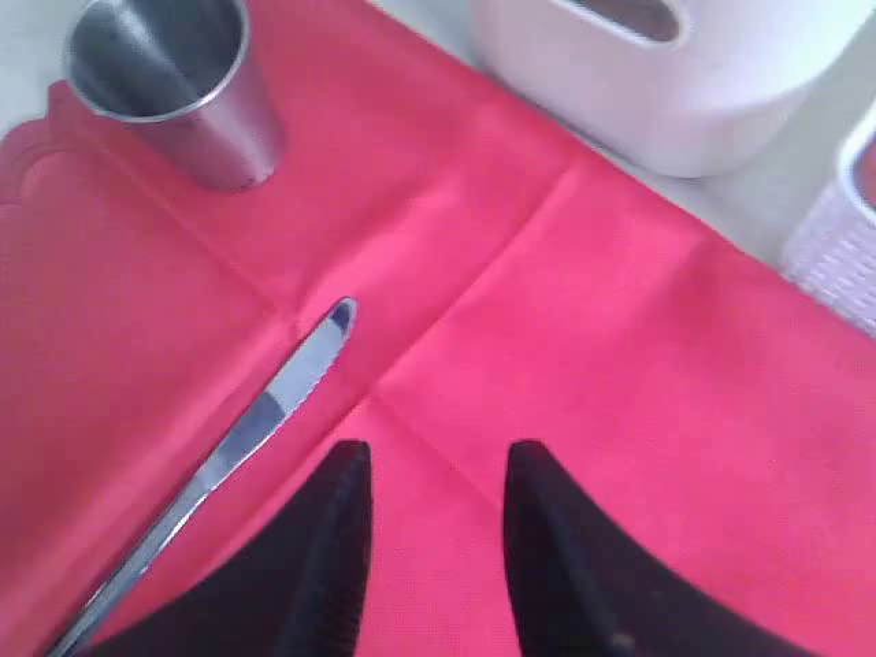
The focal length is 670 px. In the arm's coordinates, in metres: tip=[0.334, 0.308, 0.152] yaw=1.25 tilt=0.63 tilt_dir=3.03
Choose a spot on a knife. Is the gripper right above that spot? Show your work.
Knife: pixel (296, 379)
Spot straight below the gripper: (487, 485)
Error right in the image ≈ -0.085 m
Error up in the image ≈ 0.043 m
Image right, in the arm's axes = (cos(yaw), sin(yaw)) = (cos(1.25), sin(1.25)) = (0.315, 0.949)
Image up, in the arm's axes = (-sin(yaw), cos(yaw)) = (-0.949, 0.315)
Move = error right × image right + error up × image up = -0.085 × (0.315, 0.949) + 0.043 × (-0.949, 0.315) = (-0.068, -0.067) m
Target = tip + move = (0.334, 0.308) + (-0.068, -0.067) = (0.266, 0.241) m
Length of the move = √((-0.068)² + (-0.067)²) = 0.095 m
Lined up (within 0.02 m)? 0.095 ≥ 0.02, so no
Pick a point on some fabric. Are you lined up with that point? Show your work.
Fabric: pixel (542, 301)
Spot straight below the gripper: (487, 485)
Error right in the image ≈ 0.024 m
Error up in the image ≈ 0.079 m
Image right, in the arm's axes = (cos(yaw), sin(yaw)) = (cos(1.25), sin(1.25)) = (0.315, 0.949)
Image up, in the arm's axes = (-sin(yaw), cos(yaw)) = (-0.949, 0.315)
Move = error right × image right + error up × image up = 0.024 × (0.315, 0.949) + 0.079 × (-0.949, 0.315) = (-0.067, 0.048) m
Target = tip + move = (0.334, 0.308) + (-0.067, 0.048) = (0.267, 0.356) m
Length of the move = √((-0.067)² + 0.048²) = 0.082 m
Lined up (within 0.02 m)? 0.082 ≥ 0.02, so no
